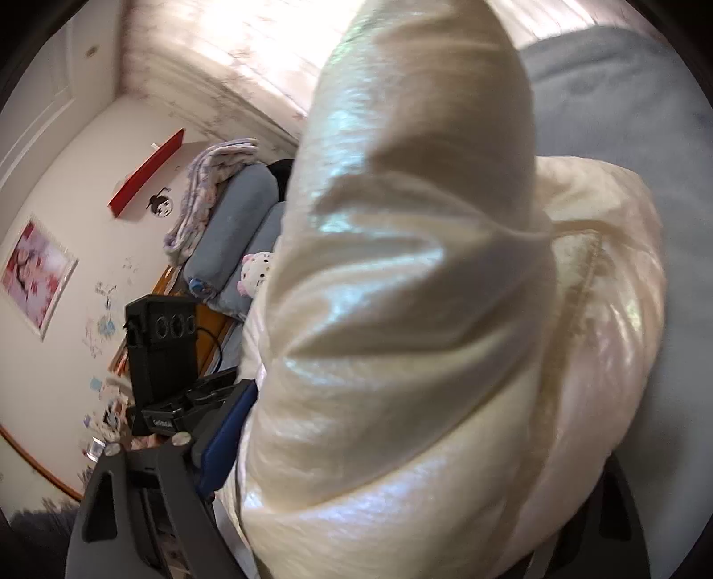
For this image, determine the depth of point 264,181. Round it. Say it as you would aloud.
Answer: forty-four inches
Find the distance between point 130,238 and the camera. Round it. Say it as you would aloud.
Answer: forty-five inches
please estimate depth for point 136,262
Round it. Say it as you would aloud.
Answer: forty-six inches
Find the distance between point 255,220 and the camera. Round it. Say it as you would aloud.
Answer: forty-three inches
